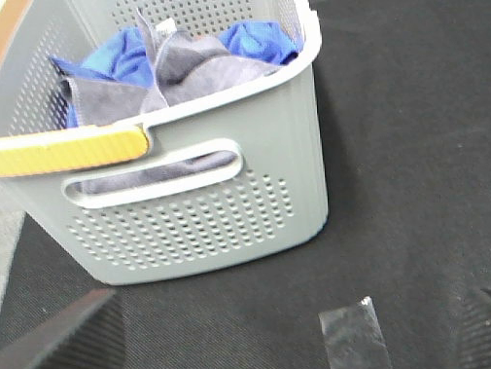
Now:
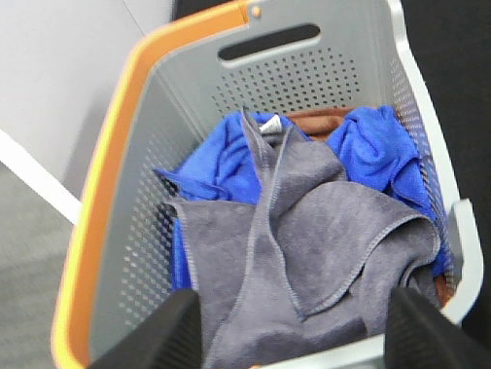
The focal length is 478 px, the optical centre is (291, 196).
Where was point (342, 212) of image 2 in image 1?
[226, 79]
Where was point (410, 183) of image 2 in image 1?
hidden
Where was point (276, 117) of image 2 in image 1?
[171, 20]
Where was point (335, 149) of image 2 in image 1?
[225, 42]
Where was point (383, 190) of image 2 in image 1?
hidden
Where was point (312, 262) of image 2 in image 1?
hidden
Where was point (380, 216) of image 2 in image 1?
[257, 72]
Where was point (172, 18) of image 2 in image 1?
out of view
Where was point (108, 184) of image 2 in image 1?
out of view
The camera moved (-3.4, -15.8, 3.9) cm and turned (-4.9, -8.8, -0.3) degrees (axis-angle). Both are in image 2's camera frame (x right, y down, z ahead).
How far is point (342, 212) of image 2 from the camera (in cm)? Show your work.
In image 1: (226, 79)
Lens distortion: small
Corrected for the turn = (226, 79) rotated by (4.9, 8.8, 0.3) degrees = (300, 36)
Parallax in y = 36 - 212 = -176 px
Pixels from centre = 36 - 196 = -160 px
Depth = (focal length * move down - pixels from centre * move ahead) / parallax = (478 * (-15.8) - (-160) * 3.9) / (-176) = (-7552.4 - (-624)) / (-176) = -6928.4 / (-176) = 39.4 cm
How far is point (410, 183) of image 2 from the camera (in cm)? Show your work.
In image 1: hidden, so can't triangulate
Estimated depth ~ 44.2 cm
